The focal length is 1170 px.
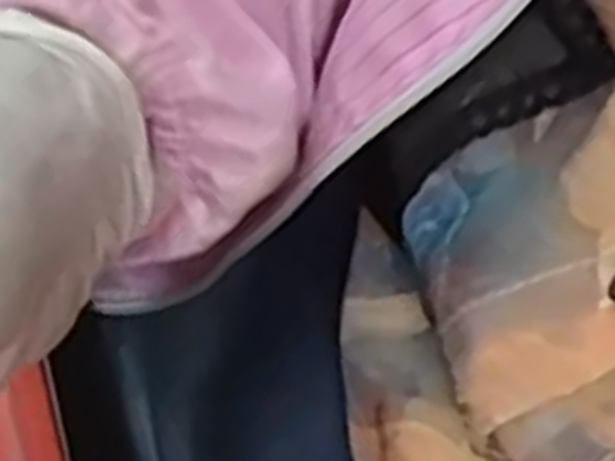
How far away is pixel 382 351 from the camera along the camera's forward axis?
28.5 centimetres

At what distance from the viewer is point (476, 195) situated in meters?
0.227

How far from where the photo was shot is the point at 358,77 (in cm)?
25.8

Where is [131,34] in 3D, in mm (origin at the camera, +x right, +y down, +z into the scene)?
(-36, -40, 238)

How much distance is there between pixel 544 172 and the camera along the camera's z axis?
0.742 feet

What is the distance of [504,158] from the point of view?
22.8 centimetres

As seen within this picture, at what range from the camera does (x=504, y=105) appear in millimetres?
228

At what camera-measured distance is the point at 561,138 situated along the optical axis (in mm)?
227

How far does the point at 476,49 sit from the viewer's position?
22.6cm

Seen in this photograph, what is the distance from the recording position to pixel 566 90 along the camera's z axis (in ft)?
0.735
